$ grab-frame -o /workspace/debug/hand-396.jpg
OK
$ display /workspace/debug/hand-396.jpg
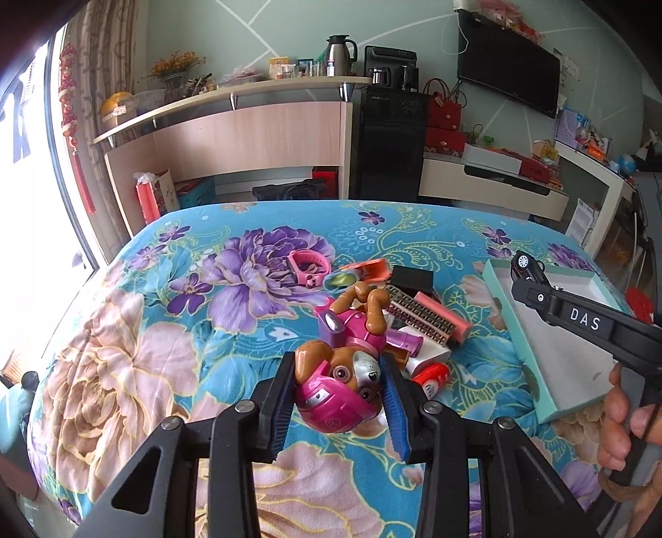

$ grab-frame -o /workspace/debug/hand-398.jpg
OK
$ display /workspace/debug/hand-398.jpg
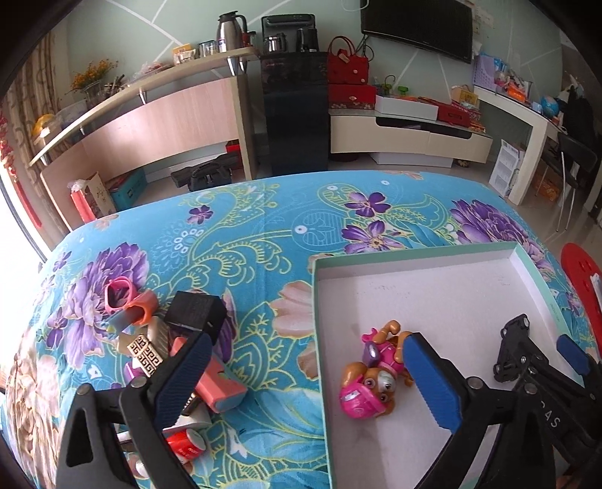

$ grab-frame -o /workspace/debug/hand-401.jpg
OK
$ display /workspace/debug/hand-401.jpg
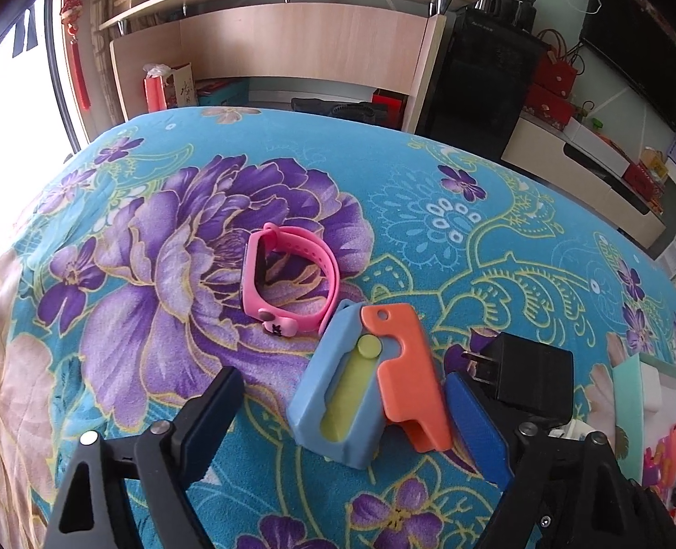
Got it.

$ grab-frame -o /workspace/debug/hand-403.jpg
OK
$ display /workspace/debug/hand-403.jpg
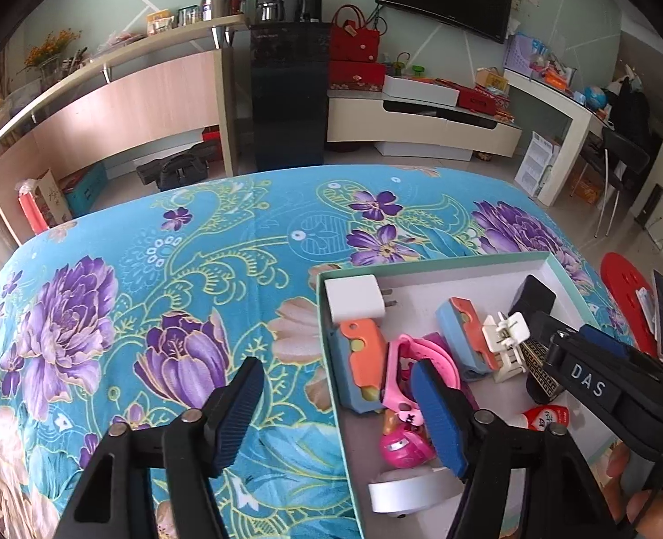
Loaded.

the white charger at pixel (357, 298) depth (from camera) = 20.9 cm
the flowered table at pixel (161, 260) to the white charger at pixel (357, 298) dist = 20.9 cm
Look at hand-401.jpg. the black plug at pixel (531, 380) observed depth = 10.1 cm
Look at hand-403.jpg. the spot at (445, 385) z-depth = 8.8 cm
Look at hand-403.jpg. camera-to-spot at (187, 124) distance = 106.7 cm
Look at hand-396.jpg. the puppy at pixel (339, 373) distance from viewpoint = 10.0 cm
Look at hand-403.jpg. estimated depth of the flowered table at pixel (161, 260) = 25.3 cm
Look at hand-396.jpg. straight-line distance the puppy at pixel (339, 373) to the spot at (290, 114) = 144.6 cm
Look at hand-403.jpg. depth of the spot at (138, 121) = 94.2 cm
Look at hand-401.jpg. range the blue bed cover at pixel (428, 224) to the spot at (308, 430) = 14.8 cm
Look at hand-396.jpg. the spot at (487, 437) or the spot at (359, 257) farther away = the spot at (359, 257)
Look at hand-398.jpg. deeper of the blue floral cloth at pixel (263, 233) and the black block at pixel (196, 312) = the blue floral cloth
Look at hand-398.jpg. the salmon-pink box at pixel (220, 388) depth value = 13.9 cm
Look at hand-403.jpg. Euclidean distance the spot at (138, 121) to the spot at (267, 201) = 124.8 cm
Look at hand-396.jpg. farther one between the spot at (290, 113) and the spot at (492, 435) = the spot at (290, 113)
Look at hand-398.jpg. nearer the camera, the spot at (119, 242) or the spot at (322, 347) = the spot at (322, 347)
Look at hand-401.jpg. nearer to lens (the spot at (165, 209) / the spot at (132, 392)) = the spot at (132, 392)
